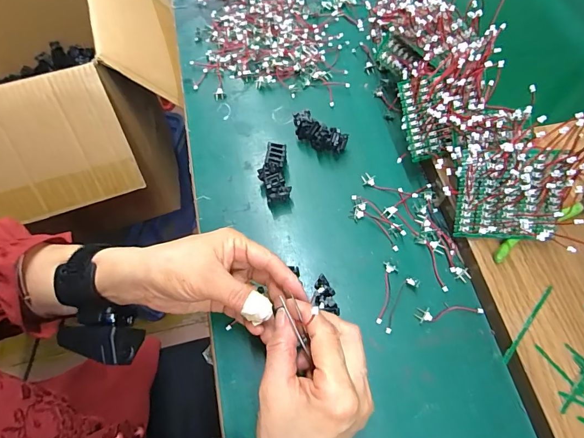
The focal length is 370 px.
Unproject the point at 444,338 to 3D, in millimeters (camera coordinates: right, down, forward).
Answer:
(141, 110, 335)

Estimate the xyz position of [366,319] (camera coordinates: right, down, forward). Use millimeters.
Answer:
(70, 95, 346)

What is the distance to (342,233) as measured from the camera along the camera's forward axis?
389mm

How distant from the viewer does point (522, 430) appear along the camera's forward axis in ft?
0.987

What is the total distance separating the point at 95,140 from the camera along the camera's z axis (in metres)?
0.514

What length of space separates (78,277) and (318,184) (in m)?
0.249

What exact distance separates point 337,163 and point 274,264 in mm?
179

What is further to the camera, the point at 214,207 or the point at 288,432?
the point at 214,207

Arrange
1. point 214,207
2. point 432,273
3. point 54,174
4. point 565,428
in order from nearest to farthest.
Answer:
1. point 565,428
2. point 432,273
3. point 214,207
4. point 54,174

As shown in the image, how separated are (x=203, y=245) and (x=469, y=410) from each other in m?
0.263

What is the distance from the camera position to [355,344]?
0.825 ft

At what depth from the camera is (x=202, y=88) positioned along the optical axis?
48.6 centimetres

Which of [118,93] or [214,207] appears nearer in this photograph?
[214,207]

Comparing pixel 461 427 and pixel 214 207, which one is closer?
pixel 461 427

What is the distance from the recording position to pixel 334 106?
46.2 cm

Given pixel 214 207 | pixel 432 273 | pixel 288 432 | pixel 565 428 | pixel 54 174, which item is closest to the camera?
pixel 288 432

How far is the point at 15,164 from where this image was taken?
19.62 inches

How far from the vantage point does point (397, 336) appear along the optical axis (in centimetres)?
33.7

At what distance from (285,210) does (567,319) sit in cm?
28.2

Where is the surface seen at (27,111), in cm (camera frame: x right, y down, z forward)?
(-33.7, -13.7, 48.3)

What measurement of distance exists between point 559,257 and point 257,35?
44.8 centimetres

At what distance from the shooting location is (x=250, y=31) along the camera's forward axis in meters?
0.516

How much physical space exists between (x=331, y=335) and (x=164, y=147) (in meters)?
0.628
